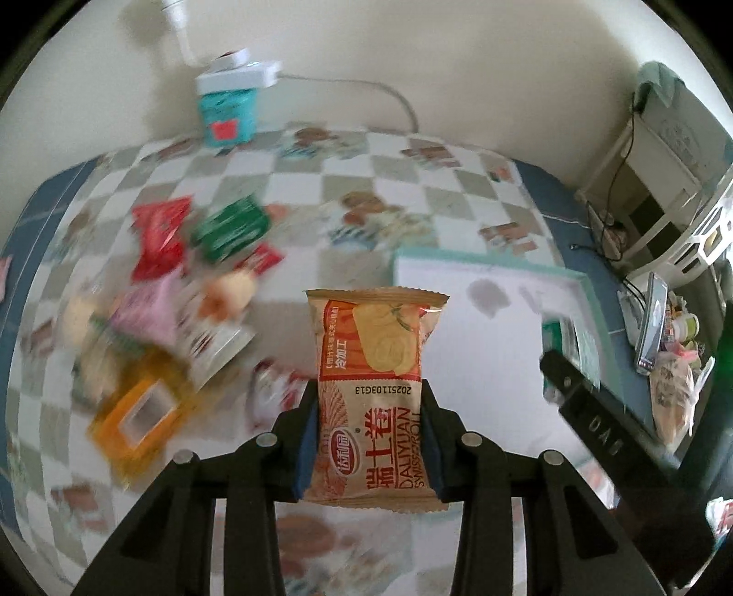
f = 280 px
3D dist point [455, 368] to point [387, 168]:
281 mm
nearer to lens (the orange packet at [374, 366] / point [370, 228]):
the orange packet at [374, 366]
closer to viewer point [353, 318] vs point [455, 304]:
point [353, 318]
depth offset point [387, 168] relative to point [455, 368]:
112 mm
less depth (point [401, 260] vs point [522, 114]):
point [401, 260]
direct distance point [522, 114]–the orange packet at [374, 366]:
563 mm
distance from point [370, 228] to point [401, 260]:
61 mm
